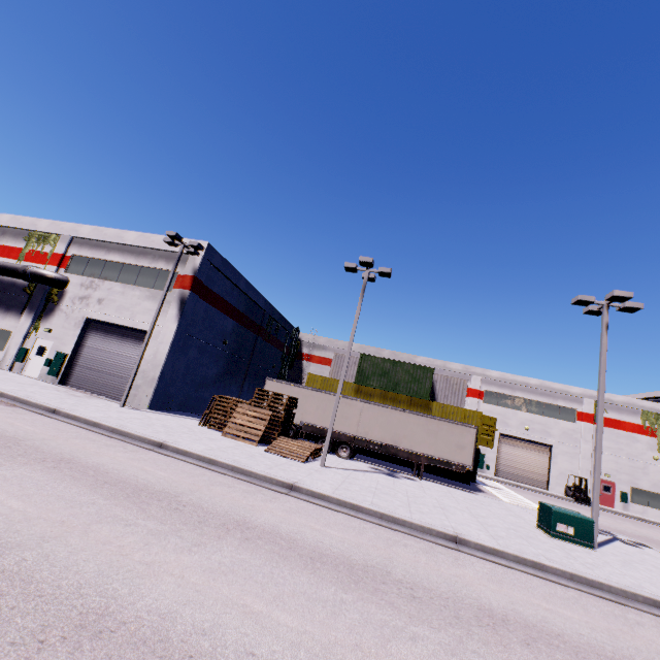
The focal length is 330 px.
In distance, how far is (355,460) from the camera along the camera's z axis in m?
19.8

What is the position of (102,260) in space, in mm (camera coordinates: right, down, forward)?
(-15945, -4881, 23141)

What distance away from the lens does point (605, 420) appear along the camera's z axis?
3366 centimetres

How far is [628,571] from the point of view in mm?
10102

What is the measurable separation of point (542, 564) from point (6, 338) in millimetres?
31818

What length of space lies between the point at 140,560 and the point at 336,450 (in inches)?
601

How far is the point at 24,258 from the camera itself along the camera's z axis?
24297 mm

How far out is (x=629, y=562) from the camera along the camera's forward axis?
1134 centimetres

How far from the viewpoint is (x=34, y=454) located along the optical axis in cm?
819

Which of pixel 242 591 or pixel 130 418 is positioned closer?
pixel 242 591

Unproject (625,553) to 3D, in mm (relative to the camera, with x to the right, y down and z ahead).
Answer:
(11352, 8579, 12680)

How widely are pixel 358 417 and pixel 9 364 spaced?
2346 cm

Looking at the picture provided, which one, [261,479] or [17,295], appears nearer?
[261,479]

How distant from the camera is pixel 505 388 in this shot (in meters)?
36.2

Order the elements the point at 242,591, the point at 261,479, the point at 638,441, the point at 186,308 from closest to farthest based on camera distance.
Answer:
the point at 242,591 → the point at 261,479 → the point at 186,308 → the point at 638,441

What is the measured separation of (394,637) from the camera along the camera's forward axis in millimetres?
4602

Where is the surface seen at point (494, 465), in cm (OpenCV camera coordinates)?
(1713, 1413, 3438)

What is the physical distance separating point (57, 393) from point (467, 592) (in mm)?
19563

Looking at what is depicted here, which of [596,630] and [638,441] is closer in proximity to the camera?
[596,630]

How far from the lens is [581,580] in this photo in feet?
28.1

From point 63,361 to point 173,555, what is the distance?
70.7 feet

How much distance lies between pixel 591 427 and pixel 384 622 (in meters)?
38.9

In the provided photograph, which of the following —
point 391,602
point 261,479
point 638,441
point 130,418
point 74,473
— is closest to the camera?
point 391,602
